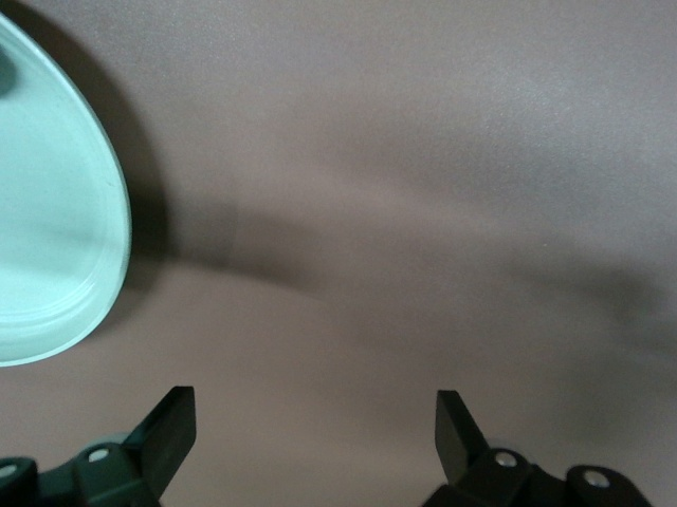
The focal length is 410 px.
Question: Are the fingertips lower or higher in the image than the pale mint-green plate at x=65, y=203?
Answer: lower

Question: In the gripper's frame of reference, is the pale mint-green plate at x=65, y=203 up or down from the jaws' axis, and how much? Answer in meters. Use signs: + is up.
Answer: 0.087

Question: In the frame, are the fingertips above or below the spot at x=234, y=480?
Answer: above

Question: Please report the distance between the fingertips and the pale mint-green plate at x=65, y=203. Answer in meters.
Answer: 0.173

